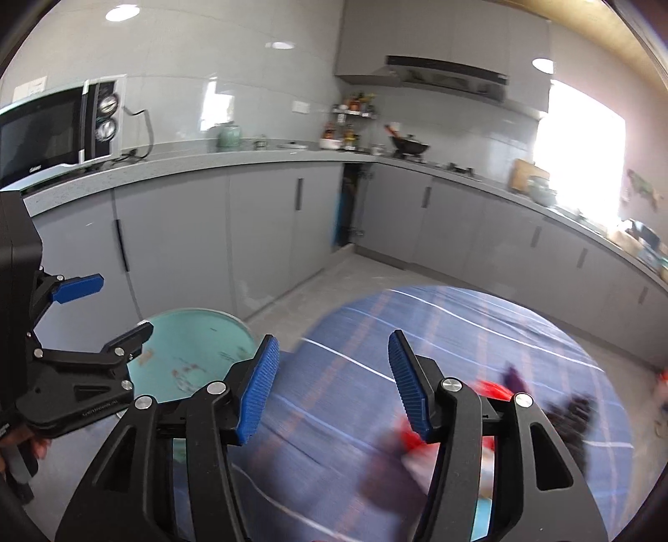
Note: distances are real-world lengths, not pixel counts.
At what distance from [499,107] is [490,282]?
1493mm

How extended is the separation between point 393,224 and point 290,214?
938mm

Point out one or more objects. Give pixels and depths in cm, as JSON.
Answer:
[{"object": "small dark purple scrap", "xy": [512, 377], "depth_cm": 27.1}]

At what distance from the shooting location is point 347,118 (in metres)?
2.099

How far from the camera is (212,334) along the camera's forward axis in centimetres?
37.2

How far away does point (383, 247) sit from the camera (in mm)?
1932

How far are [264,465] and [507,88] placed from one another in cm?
222.4

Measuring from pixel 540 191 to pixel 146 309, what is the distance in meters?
2.176

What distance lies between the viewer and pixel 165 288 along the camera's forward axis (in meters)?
0.686

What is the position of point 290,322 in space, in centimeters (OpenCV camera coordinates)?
(-19.7, 24.2, 125.9)

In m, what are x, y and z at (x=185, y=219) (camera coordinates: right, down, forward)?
(-0.435, -0.161, 0.679)

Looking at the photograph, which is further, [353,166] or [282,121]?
[353,166]

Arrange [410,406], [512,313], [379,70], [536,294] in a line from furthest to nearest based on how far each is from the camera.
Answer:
[379,70], [536,294], [512,313], [410,406]

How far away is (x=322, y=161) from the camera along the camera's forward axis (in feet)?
3.895

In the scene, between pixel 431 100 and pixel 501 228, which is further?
pixel 431 100

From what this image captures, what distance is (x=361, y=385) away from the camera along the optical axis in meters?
0.262

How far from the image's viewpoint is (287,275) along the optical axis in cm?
130.8

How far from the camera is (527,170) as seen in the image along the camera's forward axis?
1.491m
